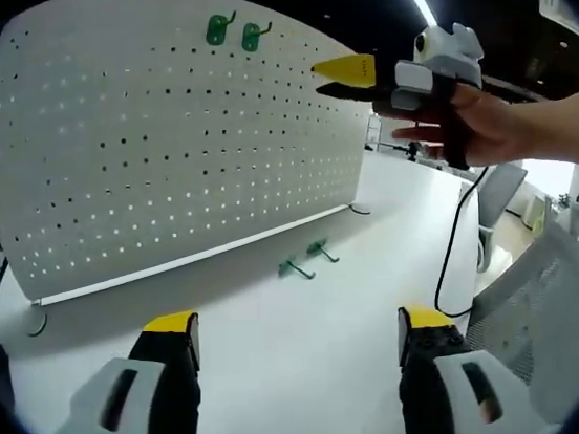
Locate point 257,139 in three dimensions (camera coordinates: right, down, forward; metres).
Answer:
(-0.047, -0.110, 0.304)

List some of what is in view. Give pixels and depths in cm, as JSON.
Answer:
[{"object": "white table", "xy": [304, 352], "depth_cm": 19.2}, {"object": "upright pegboard", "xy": [168, 143], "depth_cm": 21.9}]

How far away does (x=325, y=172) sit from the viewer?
0.442 m

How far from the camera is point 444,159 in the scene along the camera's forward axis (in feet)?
0.688

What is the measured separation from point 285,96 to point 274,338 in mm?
323

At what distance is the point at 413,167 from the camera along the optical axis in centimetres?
140.7

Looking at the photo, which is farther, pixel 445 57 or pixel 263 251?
pixel 263 251

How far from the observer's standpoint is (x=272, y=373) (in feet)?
0.552

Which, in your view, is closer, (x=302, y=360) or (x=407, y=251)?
(x=302, y=360)

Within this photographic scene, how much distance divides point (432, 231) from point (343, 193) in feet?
0.819

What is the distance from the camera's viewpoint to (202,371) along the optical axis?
15.8 centimetres

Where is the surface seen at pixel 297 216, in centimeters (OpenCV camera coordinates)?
(1.5, -0.1, 43.4)

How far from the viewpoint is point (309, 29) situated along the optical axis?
270 millimetres

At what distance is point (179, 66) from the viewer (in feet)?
0.609

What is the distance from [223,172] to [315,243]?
17.8 cm

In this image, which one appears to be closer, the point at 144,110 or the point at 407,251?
the point at 144,110

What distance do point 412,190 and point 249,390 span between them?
0.878 m

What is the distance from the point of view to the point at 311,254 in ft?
1.168
